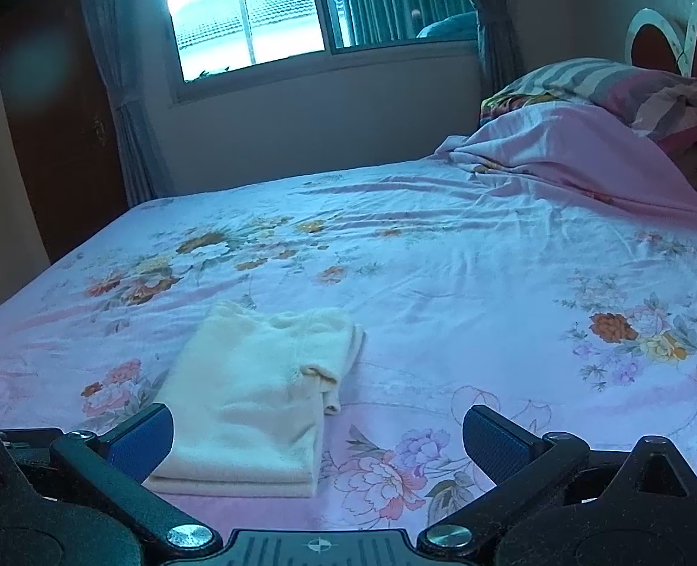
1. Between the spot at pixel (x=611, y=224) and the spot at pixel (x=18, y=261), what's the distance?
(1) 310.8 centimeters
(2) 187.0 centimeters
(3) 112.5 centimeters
(1)
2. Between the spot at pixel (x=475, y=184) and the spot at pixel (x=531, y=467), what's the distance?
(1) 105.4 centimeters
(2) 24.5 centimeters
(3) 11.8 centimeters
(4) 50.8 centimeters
(1)
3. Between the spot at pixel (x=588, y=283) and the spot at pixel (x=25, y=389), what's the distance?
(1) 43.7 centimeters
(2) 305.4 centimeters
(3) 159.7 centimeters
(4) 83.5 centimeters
(4)
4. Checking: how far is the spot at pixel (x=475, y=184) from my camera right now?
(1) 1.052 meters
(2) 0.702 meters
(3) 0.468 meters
(1)
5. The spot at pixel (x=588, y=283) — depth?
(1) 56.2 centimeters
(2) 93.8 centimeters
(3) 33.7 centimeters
(1)
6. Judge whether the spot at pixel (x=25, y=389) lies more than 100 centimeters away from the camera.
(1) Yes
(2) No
(2)
